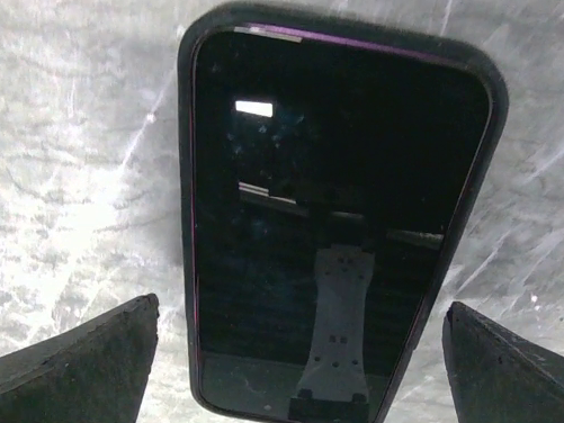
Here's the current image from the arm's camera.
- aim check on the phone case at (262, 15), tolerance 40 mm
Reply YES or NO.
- NO
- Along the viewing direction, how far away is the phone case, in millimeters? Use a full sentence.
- From the lens, the phone case is about 110 mm away.
